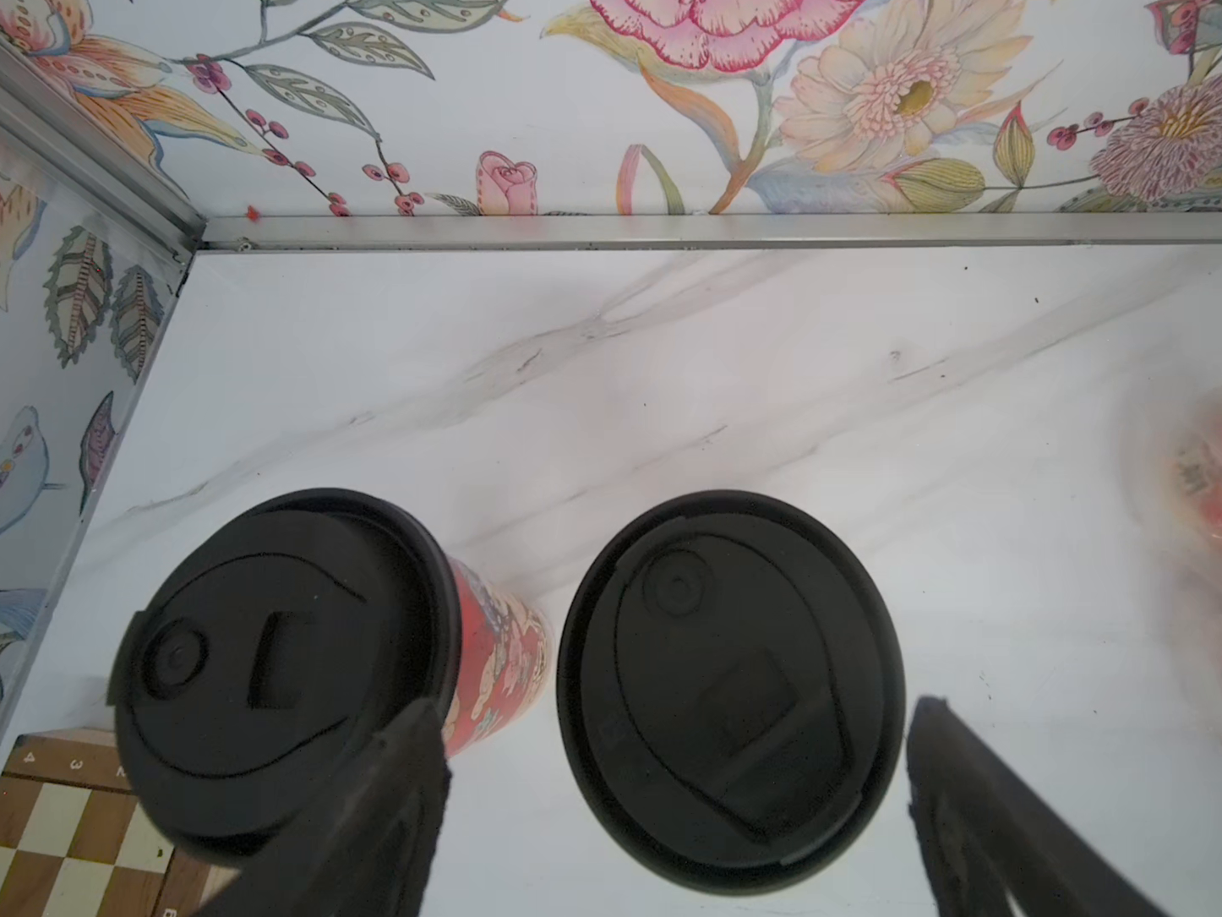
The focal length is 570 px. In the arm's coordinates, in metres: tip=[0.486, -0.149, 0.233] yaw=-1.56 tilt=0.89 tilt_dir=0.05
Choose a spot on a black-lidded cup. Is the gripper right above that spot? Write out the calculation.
Black-lidded cup: pixel (729, 690)
Spot straight below the gripper: (687, 717)
Gap right in the picture ≈ 0.010 m
Gap up in the picture ≈ 0.006 m
Picture right, in the arm's axes = (cos(yaw), sin(yaw)) = (cos(-1.56), sin(-1.56)) = (0.011, -1.000)
Picture up, in the arm's axes = (-sin(yaw), cos(yaw)) = (1.000, 0.011)
Move = gap right × picture right + gap up × picture up = 0.010 × (0.011, -1.000) + 0.006 × (1.000, 0.011) = (0.006, -0.010) m
Goal = tip + move = (0.486, -0.149) + (0.006, -0.010) = (0.492, -0.159) m
Distance to move = √(0.006² + (-0.010)²) = 0.012 m
Lined up (within 0.02 m)? 0.012 < 0.02, so yes
